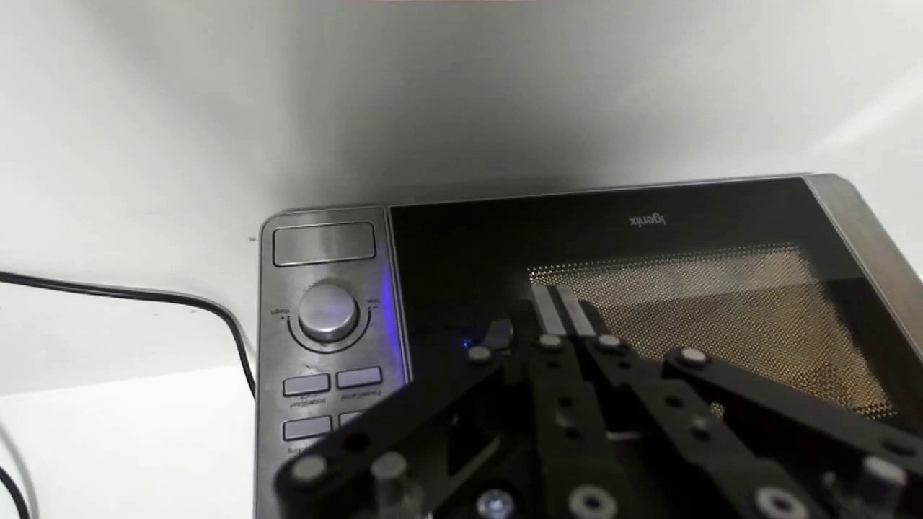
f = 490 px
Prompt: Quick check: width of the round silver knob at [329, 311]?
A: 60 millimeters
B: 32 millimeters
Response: B

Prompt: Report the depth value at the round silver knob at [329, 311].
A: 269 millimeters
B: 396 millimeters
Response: A

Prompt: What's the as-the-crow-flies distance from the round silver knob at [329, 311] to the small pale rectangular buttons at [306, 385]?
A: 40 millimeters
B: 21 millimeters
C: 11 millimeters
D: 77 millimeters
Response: A

